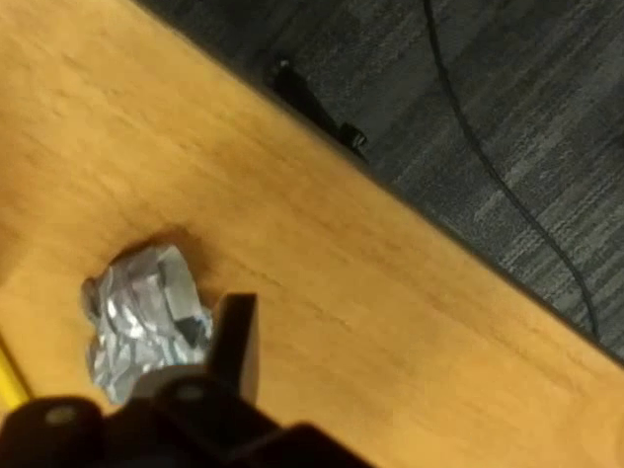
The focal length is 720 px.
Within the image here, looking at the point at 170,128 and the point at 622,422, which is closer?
the point at 170,128

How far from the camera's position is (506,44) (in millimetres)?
1169

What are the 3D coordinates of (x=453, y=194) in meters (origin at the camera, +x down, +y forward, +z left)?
(-0.070, 1.264, -0.248)

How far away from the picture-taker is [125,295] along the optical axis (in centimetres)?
22.6

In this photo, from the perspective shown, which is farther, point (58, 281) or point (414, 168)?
point (414, 168)

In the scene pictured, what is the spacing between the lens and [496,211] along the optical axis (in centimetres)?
129.1

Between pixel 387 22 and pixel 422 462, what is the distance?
93.6 centimetres

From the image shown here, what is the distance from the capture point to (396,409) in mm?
283

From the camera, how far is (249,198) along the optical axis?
0.781 ft

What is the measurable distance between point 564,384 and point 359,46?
0.918 m

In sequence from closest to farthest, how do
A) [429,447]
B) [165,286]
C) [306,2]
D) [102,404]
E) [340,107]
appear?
1. [165,286]
2. [102,404]
3. [429,447]
4. [306,2]
5. [340,107]

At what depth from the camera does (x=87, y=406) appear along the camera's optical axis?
112 millimetres

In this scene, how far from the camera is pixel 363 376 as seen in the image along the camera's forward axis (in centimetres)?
27.4

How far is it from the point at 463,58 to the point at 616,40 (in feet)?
0.870

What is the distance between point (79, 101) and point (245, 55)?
3.053 ft

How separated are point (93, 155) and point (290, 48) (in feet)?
3.071

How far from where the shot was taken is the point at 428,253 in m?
0.256

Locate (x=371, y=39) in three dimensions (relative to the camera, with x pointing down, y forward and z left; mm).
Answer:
(-306, 1134, -94)

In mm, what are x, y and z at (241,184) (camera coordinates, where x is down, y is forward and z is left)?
(-16, 236, 23)

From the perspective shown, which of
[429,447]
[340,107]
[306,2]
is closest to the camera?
[429,447]

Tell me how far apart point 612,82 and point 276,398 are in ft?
3.716

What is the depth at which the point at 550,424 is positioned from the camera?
0.298 meters

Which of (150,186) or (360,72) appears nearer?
(150,186)
